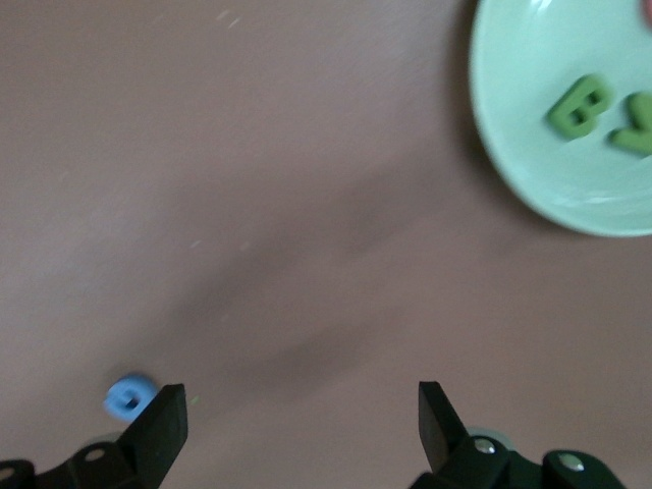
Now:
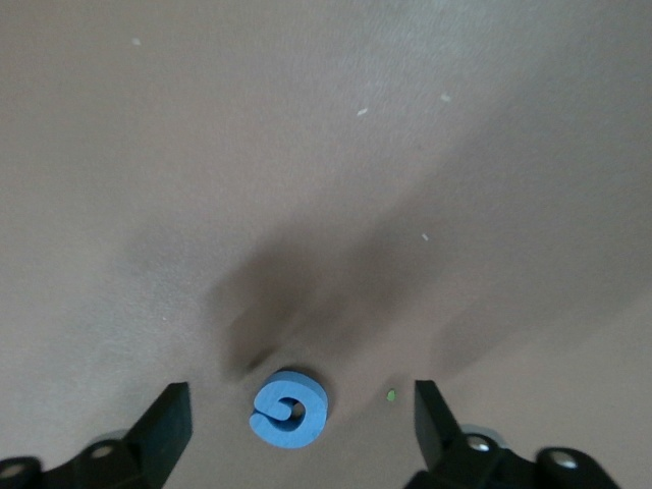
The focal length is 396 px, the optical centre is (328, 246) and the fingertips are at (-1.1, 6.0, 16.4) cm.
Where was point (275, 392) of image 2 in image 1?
[122, 388]
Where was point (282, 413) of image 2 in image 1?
[126, 400]
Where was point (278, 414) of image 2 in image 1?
[123, 400]
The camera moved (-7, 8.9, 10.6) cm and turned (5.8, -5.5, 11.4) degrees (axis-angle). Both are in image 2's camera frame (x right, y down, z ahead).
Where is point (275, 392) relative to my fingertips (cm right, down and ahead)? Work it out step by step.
Match in image 1: (122, 388)
Lens distortion: small
Without the rotation = (122, 388) rotated by (-5.8, 5.5, -11.4) degrees = (195, 463)
Disparity in x = 195 - 275 = -80 px
Pixels from centre = 195 - 328 = -133 px
Depth = (focal length · move right - pixels from centre · move ahead) / disparity = (396 · (-7) - (-133) · 10.6) / (-80) = (-2772 - (-1409.8)) / (-80) = -1362.2 / (-80) = 17.0 cm
Right of the camera = (x - centre x) · depth / focal length = (275 - 328) · 17.0 / 396 = -2.3 cm
Down from the camera = (y - centre y) · depth / focal length = (392 - 246) · 17.0 / 396 = 6.3 cm
Offset = (right, down, depth) - fingertips = (-2.3, 6.3, 17.0) - (-1.1, 6.0, 16.4) = (-1.2, 0.3, 0.6) cm
Between the fingers? maybe
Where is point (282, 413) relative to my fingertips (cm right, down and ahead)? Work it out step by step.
Match in image 1: (126, 400)
Lens distortion: small
Without the rotation = (126, 400) rotated by (-5.8, 5.5, -11.4) degrees = (201, 475)
Disparity in x = 201 - 282 = -81 px
Pixels from centre = 201 - 328 = -127 px
Depth = (focal length · move right - pixels from centre · move ahead) / disparity = (396 · (-7) - (-127) · 10.6) / (-81) = (-2772 - (-1346.2)) / (-81) = -1425.8 / (-81) = 17.6 cm
Right of the camera = (x - centre x) · depth / focal length = (282 - 328) · 17.6 / 396 = -2.0 cm
Down from the camera = (y - centre y) · depth / focal length = (413 - 246) · 17.6 / 396 = 7.4 cm
Offset = (right, down, depth) - fingertips = (-2.0, 7.4, 17.6) - (-1.1, 6.0, 16.4) = (-0.9, 1.4, 1.2) cm
Between the fingers? maybe
